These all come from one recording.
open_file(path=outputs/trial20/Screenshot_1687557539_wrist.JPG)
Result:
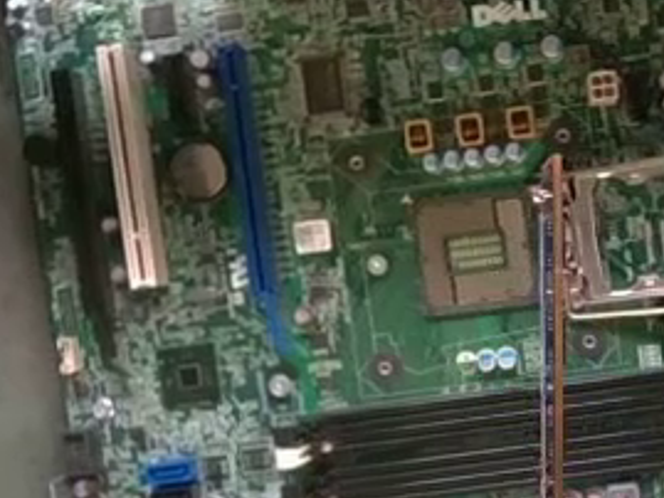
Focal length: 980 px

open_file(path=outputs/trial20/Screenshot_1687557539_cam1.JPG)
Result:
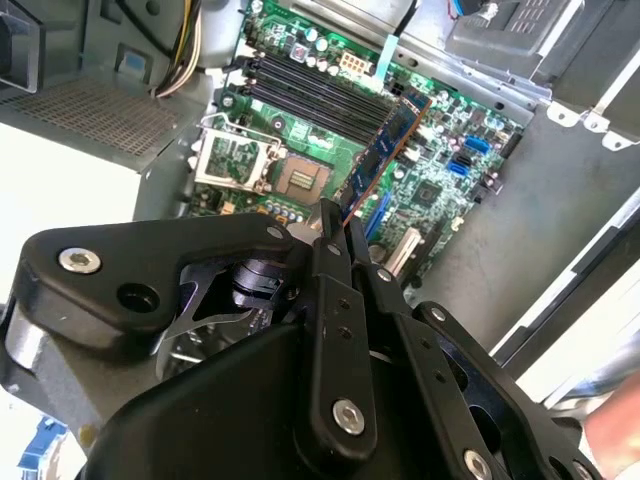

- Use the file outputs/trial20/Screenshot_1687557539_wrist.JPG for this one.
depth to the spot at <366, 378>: 35.8 cm
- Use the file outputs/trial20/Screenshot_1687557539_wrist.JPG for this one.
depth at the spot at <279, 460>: 34.4 cm
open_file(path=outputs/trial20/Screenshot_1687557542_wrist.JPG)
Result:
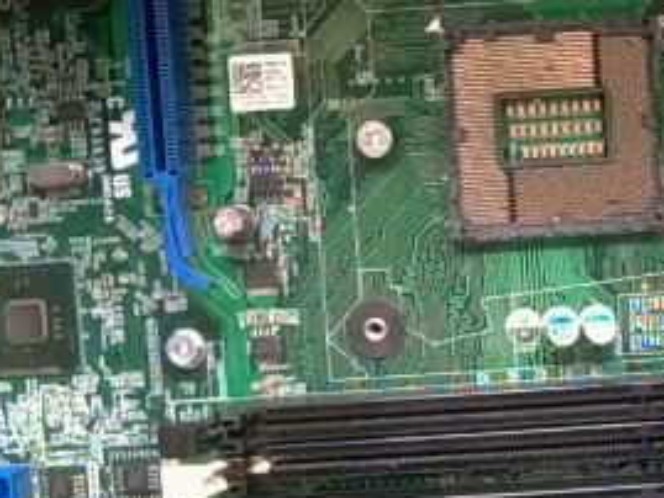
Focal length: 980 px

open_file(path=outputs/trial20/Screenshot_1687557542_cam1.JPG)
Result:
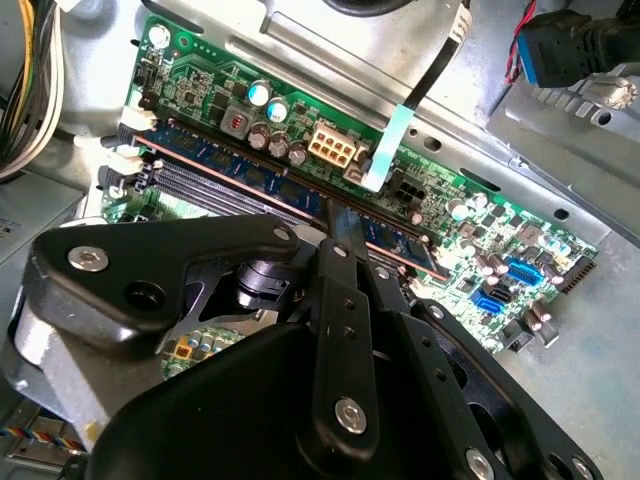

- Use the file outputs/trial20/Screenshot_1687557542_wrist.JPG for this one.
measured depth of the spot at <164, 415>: 20.6 cm
